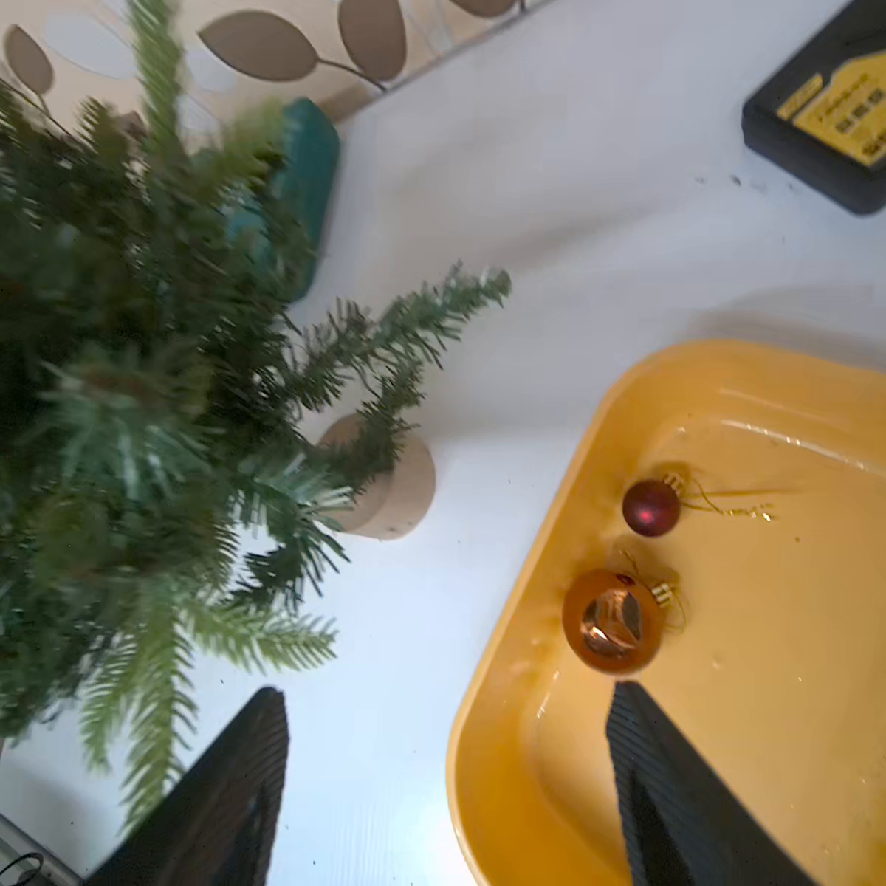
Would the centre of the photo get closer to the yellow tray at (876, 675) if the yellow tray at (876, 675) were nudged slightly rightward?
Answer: no
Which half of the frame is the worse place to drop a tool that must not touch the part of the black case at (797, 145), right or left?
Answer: right
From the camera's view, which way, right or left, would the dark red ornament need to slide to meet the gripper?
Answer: left
